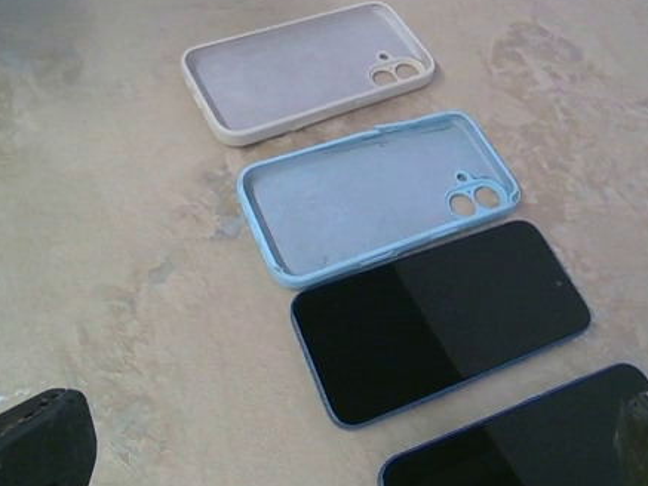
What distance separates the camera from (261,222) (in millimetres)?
309

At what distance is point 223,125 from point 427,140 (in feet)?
0.40

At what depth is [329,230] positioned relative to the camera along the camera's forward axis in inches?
12.25

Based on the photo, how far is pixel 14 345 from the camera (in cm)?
26.9

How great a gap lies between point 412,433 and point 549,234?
0.467ft

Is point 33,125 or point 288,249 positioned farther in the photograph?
point 33,125

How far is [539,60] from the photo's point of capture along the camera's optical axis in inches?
15.72

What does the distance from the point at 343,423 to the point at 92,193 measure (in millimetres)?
175

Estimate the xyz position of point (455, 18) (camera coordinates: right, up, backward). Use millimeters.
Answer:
(95, 162, -409)

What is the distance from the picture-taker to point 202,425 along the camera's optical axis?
0.858 feet

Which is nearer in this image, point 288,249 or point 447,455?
point 447,455

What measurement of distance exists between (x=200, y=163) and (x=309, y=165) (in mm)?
60

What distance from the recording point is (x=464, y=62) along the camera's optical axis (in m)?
0.39

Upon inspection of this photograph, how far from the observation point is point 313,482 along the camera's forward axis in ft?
0.84

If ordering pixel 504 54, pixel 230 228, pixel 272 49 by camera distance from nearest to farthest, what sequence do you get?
pixel 230 228, pixel 272 49, pixel 504 54

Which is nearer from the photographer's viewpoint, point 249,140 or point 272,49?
point 249,140

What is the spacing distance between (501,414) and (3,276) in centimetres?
24.5

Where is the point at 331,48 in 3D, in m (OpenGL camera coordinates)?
(0.005, 0.129, -0.379)

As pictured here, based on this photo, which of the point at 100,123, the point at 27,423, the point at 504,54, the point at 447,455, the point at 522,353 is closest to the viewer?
the point at 27,423

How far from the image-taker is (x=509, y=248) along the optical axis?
1.021ft

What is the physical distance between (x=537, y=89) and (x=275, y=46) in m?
0.18

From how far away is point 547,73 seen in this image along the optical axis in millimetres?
394

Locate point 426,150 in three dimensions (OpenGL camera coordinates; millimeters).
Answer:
(61, 55, -344)
